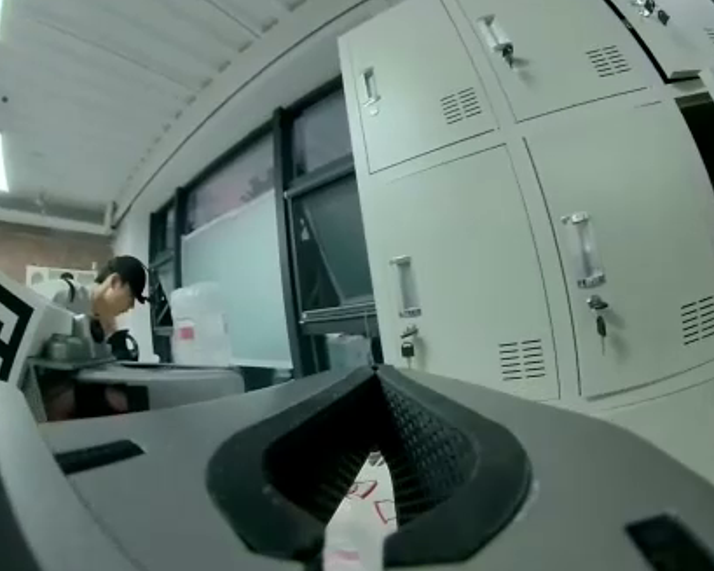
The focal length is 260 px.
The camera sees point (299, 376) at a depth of 1.52 metres.
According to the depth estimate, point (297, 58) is 1.21 metres from the camera.
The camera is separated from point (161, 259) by 2.76 metres.
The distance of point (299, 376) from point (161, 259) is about 2.46 metres.
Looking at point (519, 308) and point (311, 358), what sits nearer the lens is point (519, 308).
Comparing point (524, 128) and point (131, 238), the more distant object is point (131, 238).
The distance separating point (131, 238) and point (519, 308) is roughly 3.95 metres.
